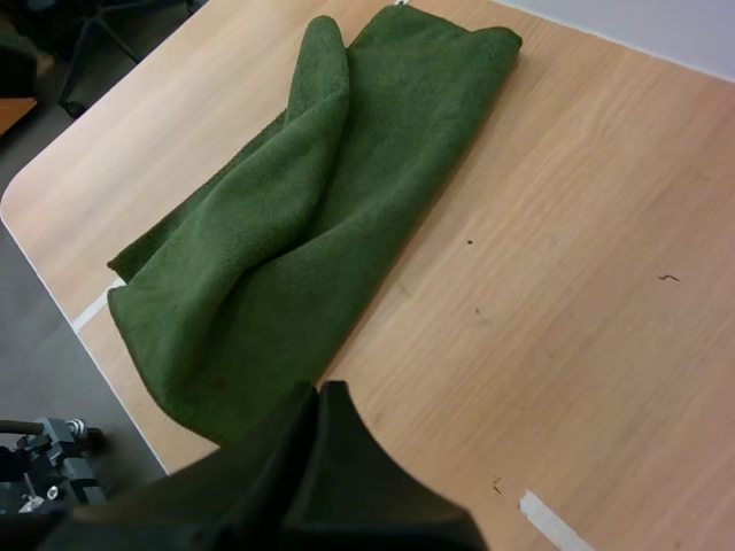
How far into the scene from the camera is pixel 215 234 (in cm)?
33.4

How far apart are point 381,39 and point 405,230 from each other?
0.681 ft

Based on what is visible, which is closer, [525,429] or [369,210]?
[525,429]

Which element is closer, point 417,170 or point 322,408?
point 322,408

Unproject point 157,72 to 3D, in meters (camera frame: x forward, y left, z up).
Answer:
(0.480, 0.234, 0.225)

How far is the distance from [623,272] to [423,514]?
0.271m

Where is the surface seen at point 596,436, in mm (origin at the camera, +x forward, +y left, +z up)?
(247, -125, -88)

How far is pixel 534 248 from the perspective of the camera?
0.979ft

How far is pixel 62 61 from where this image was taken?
185.7 centimetres

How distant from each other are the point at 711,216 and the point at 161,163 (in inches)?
17.49

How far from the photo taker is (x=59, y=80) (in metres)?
1.836

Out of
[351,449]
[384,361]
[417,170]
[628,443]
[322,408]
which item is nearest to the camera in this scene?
[351,449]

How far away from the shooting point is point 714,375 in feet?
0.802

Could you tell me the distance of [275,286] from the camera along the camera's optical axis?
0.313 m

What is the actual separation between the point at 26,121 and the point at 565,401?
7.470 feet

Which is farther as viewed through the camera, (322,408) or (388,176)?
(388,176)

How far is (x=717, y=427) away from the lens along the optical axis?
0.235 meters

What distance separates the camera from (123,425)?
1.033 meters

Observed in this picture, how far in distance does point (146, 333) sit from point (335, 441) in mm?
289

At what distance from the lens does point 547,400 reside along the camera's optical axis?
260 mm

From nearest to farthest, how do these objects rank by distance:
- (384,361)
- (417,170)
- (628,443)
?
1. (628,443)
2. (384,361)
3. (417,170)

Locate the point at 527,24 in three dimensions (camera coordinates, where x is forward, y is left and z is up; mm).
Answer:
(376, -132, 218)

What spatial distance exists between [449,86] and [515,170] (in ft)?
0.319
